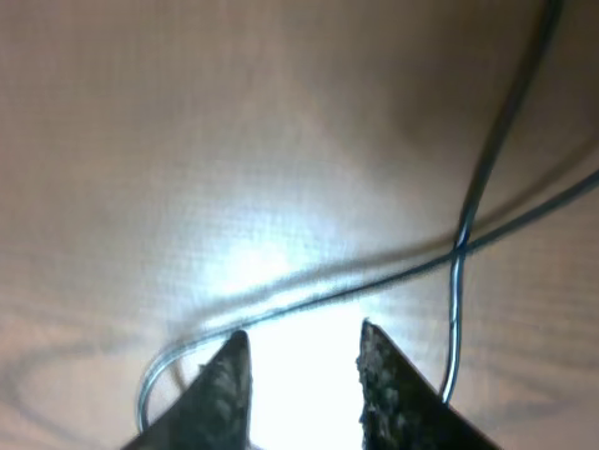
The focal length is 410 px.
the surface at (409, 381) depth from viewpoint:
3 inches
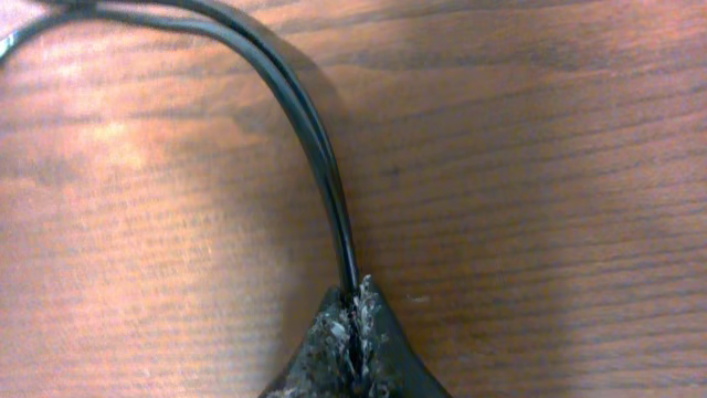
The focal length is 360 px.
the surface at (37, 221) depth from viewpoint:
5 inches
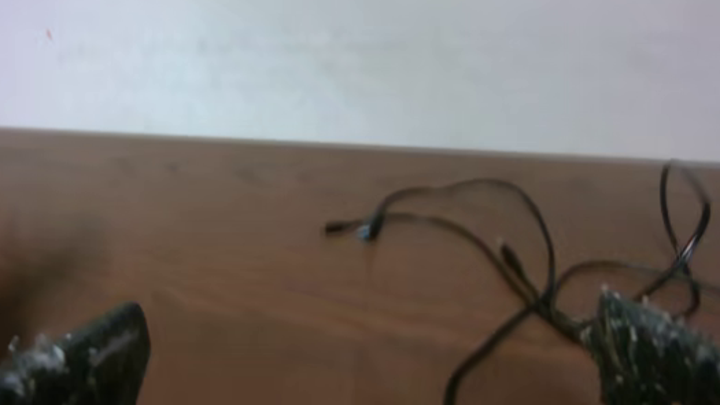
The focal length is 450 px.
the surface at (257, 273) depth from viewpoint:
16 inches
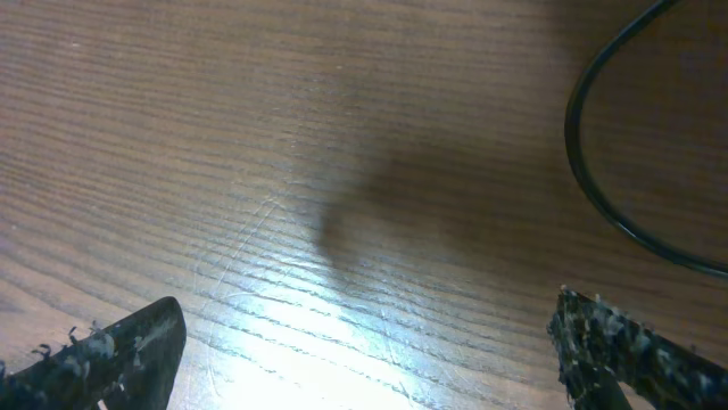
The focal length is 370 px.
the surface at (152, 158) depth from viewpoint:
6 inches
